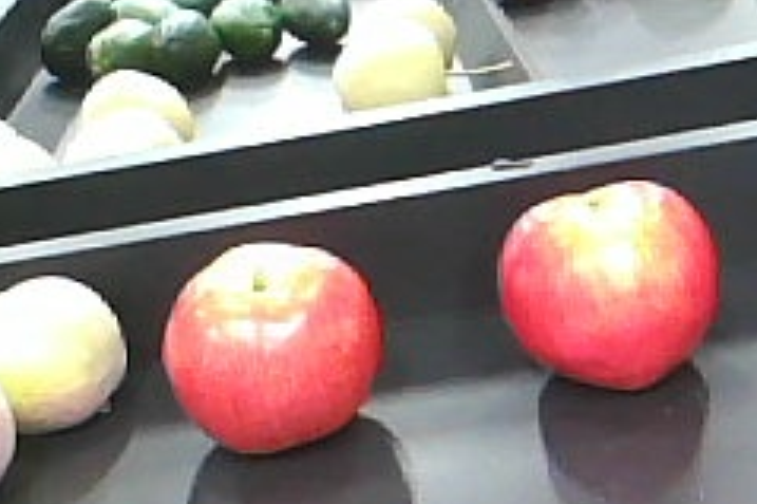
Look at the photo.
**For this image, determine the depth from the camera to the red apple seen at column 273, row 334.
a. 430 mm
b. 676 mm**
b.

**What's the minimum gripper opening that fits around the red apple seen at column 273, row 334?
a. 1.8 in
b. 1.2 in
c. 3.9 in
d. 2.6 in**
c.

